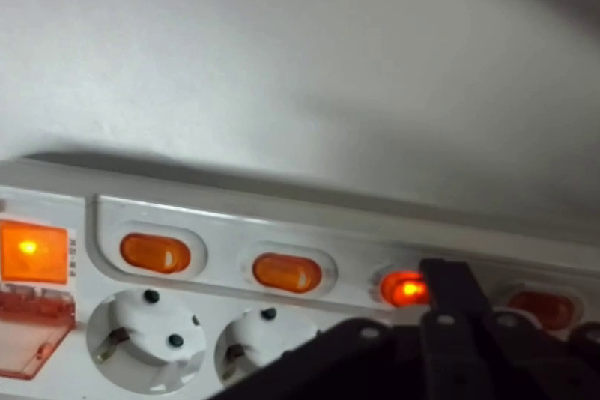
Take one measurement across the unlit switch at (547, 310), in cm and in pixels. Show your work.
Real span ≈ 2.4 cm
Endpoints: (507, 304), (576, 316)
Span in the image = √((576 - 507)² + (316 - 304)²) = 70 px
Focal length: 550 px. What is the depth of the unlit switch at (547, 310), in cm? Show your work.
Distance from the camera = focal length · real span / span in the image = 550 · 2.4 / 70 = 18.9 cm
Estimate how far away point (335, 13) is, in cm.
18.5
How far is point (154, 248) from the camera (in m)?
0.17
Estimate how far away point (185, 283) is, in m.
0.18
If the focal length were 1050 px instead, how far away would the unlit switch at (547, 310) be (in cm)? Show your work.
Distance from the camera = focal length · real span / span in the image = 1050 · 2.4 / 70 = 36.0 cm
